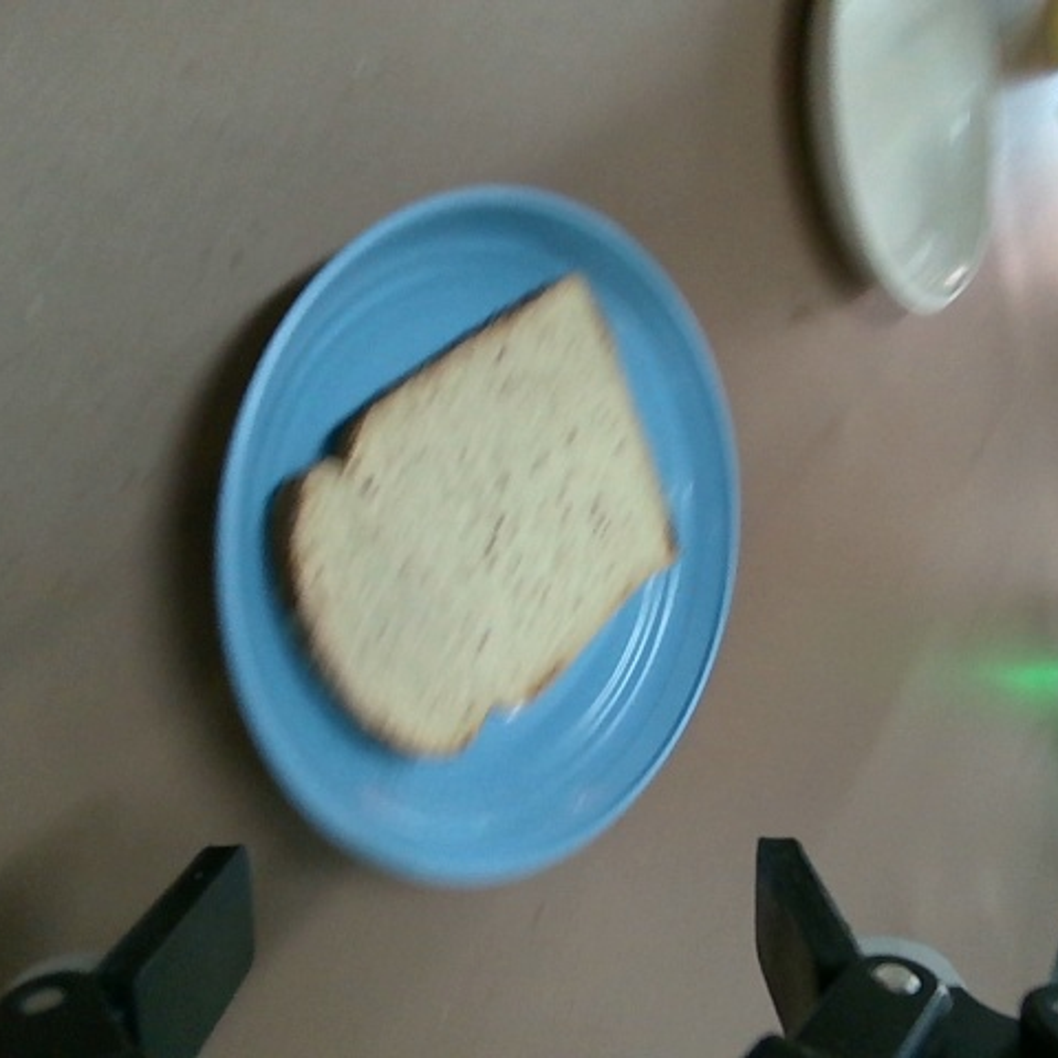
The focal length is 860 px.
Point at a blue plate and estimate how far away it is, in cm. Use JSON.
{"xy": [552, 770], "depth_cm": 28.8}
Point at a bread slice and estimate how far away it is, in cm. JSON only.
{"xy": [483, 519], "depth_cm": 25.5}
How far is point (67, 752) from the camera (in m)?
0.191
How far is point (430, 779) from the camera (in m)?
0.255
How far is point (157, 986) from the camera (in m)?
0.116
